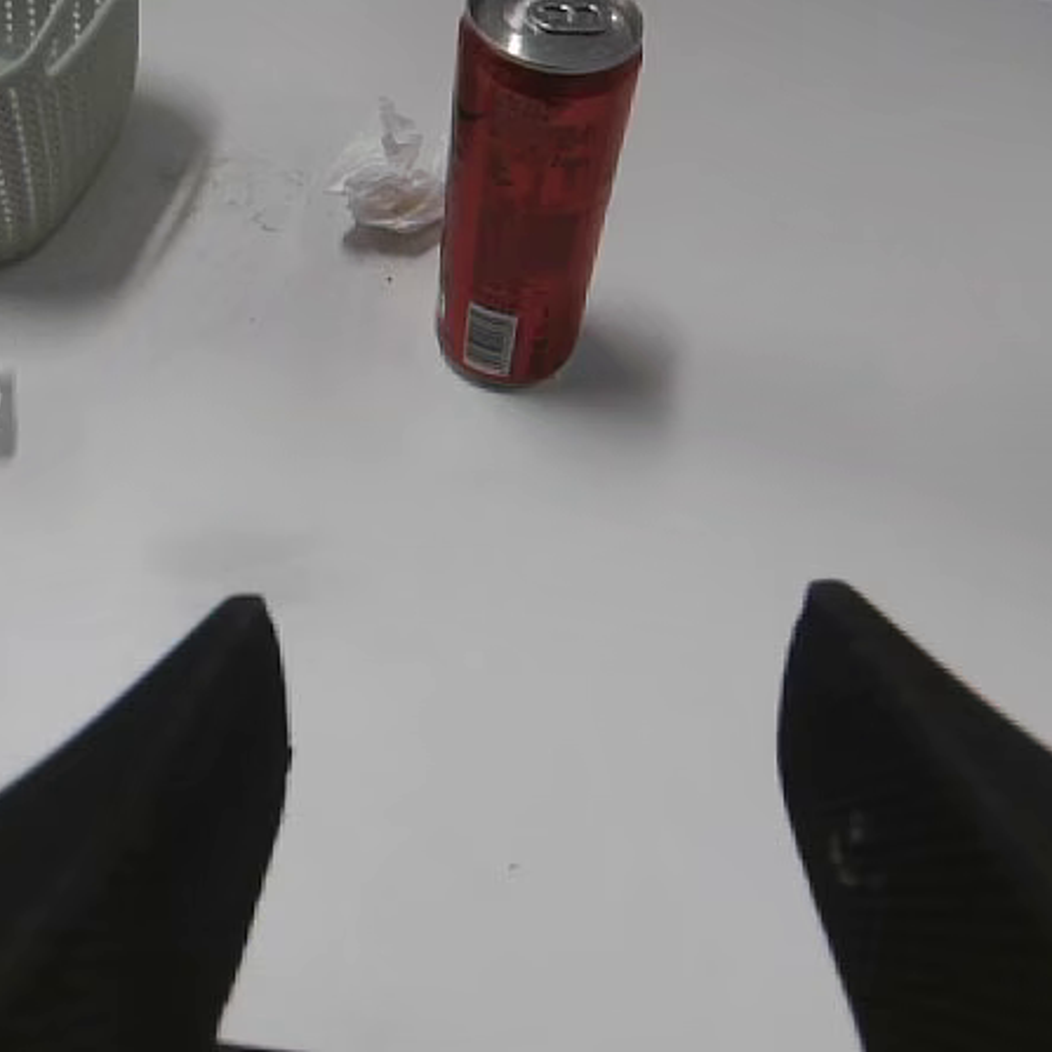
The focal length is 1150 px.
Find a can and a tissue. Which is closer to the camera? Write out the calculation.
Can: at (551, 34), depth: about 34.0 cm
Tissue: at (384, 170), depth: about 45.7 cm
Comparison: 34.0 < 45.7
Answer: can
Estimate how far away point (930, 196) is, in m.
0.55
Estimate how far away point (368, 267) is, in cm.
47.2
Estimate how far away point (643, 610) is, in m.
0.39
